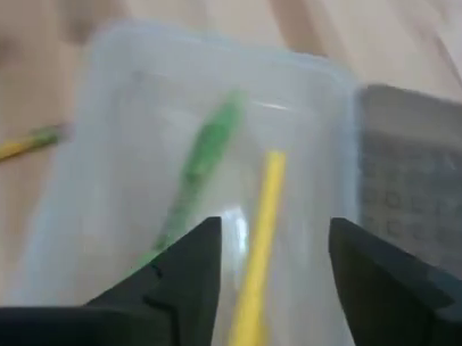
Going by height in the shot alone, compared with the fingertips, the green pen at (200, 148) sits higher.
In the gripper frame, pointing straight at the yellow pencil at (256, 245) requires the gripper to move down.
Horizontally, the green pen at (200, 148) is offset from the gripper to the left.
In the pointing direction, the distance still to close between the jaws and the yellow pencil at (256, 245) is 62 mm.
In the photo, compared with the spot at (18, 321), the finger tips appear higher.
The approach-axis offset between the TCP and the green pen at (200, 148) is 90 mm.
